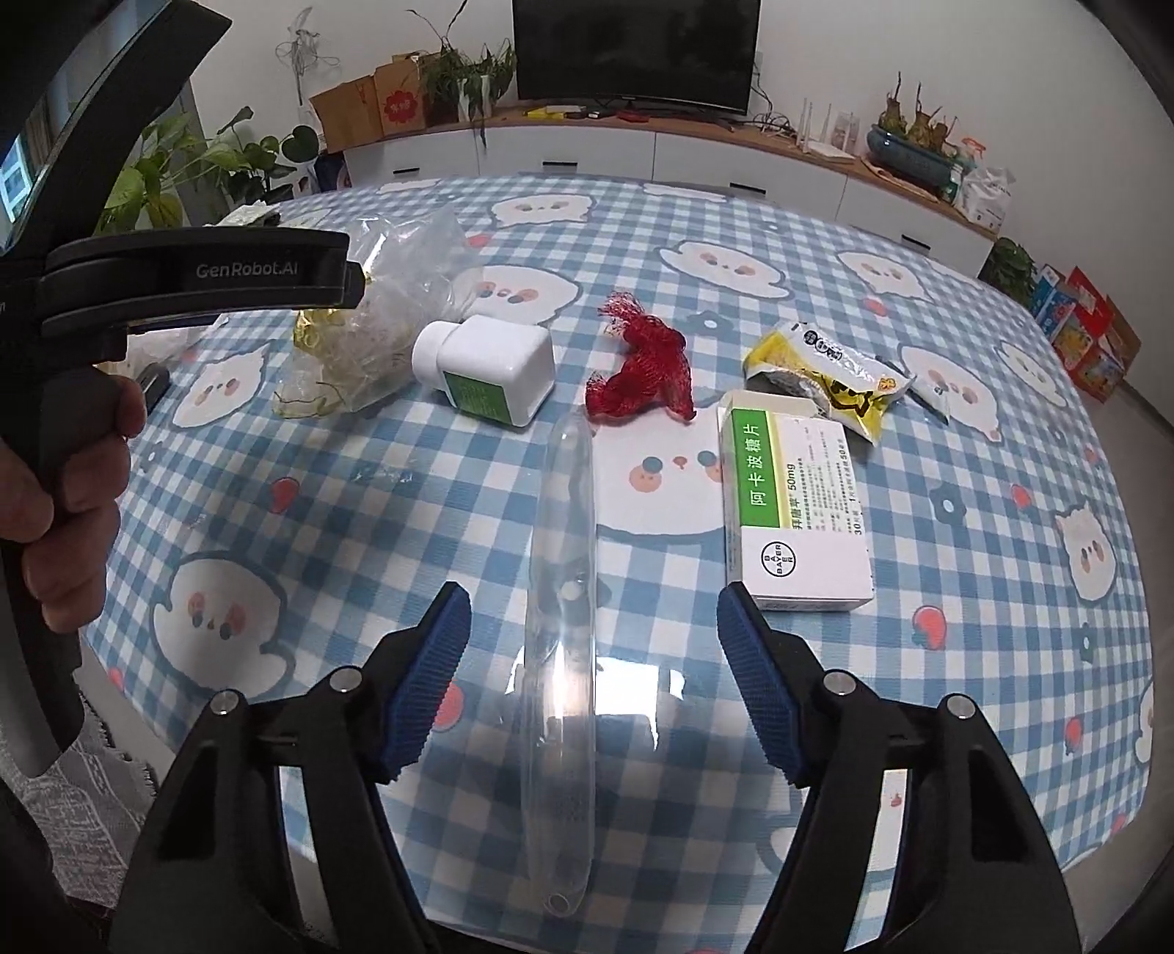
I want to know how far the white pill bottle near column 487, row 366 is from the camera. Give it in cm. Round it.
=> 20 centimeters.
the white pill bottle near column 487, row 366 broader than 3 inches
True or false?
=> False.
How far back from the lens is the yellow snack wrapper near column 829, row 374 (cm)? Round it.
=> 25 centimeters.
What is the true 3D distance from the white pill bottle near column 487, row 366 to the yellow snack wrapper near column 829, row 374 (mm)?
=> 197 millimeters.
